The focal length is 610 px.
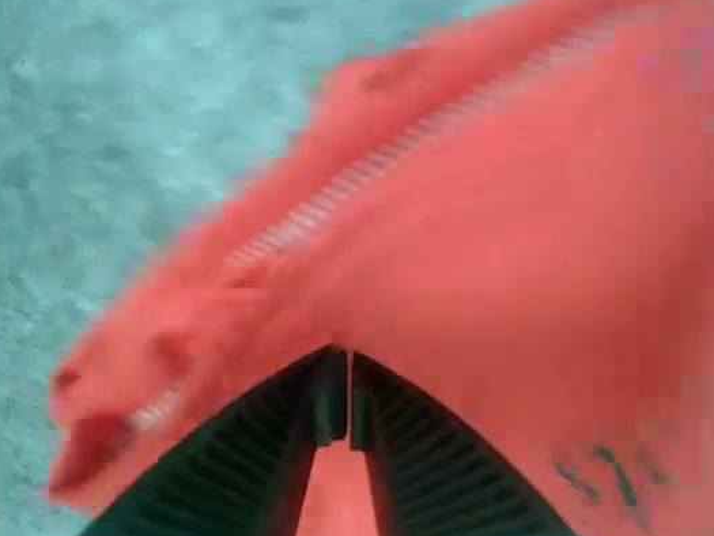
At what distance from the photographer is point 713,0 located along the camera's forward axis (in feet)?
0.379

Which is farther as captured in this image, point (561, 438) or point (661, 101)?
point (561, 438)

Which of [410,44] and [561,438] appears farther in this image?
[561,438]

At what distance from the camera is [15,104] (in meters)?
0.133

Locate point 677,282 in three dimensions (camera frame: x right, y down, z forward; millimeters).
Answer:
(69, 3, 130)

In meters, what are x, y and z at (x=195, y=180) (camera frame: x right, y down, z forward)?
(-0.036, -0.019, 0.138)

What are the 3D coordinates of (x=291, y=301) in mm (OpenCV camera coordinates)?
(-15, 8, 139)

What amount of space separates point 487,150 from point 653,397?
7.1cm

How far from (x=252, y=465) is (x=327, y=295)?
0.049 m

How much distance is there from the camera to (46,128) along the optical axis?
13.5 cm

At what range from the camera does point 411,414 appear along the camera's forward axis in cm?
11.0

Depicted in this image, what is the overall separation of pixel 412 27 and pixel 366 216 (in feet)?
0.129

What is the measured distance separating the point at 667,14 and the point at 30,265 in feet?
0.482

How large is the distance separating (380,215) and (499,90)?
0.035 m

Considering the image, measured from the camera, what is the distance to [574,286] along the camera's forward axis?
130mm

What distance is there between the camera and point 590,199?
12.5 centimetres

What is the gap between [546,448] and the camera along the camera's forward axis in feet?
0.476

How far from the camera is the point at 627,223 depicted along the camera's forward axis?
0.411 ft

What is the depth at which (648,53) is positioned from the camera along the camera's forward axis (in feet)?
0.378

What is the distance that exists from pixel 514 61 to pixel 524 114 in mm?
10
